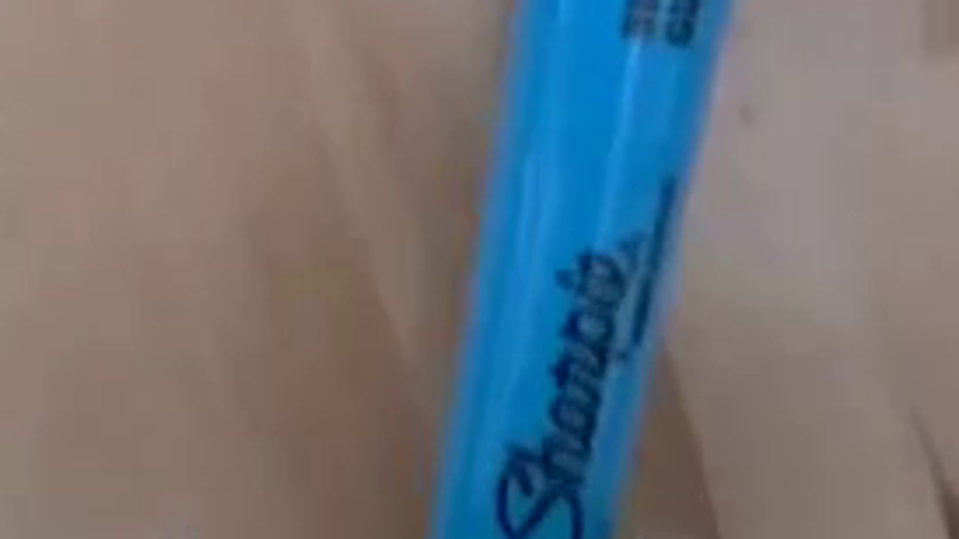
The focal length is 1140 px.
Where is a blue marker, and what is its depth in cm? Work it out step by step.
Pixel: (565, 397)
Edges: (466, 342), (644, 380)
Size in pixels = √((644 - 466)² + (380 - 342)²) = 182 px
Real size ≈ 1.6 cm
Depth = focal length × real size / size in pixels = 1140 × 1.6 / 182 = 10.0 cm
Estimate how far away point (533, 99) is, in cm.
9.8
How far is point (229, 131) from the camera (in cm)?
11.4
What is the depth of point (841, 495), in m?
0.115
